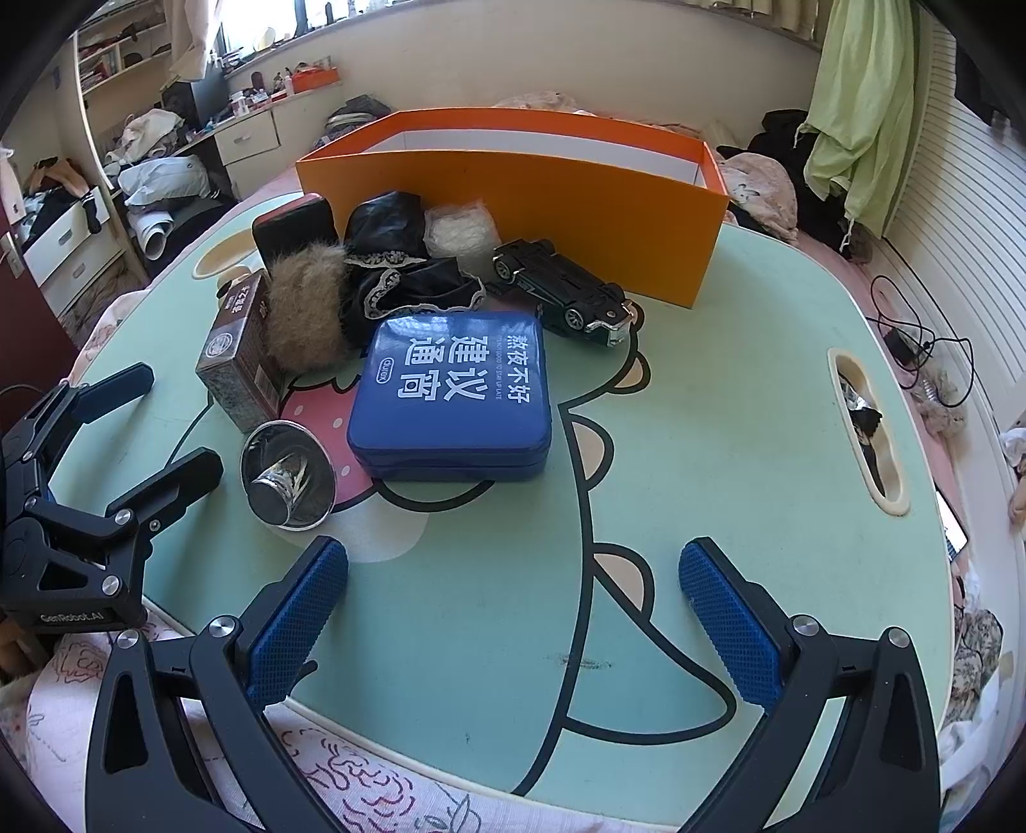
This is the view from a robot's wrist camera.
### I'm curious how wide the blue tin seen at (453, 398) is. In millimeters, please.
About 63 mm, judging by the image.

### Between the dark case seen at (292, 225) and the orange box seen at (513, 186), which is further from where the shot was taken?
The orange box, it's more distant.

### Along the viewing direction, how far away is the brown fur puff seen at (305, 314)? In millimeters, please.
I'd estimate 134 mm.

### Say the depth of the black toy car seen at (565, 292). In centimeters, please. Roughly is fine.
About 15 cm.

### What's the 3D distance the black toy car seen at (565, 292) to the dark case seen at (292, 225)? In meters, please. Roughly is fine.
Around 0.12 m, point to point.

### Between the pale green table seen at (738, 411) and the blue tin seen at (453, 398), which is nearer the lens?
The blue tin, by the look of it.

